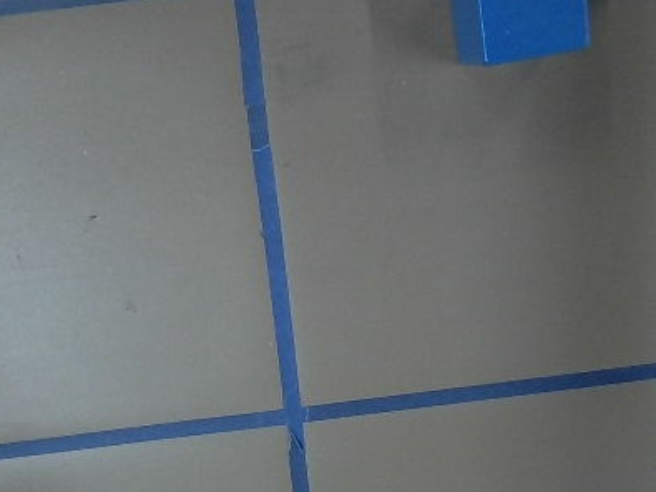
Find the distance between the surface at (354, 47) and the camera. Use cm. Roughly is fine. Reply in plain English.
The depth is 40 centimeters.

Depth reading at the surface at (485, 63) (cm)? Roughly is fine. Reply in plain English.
36 centimeters, roughly.

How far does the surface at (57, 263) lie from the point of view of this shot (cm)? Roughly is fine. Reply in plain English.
41 centimeters or so.

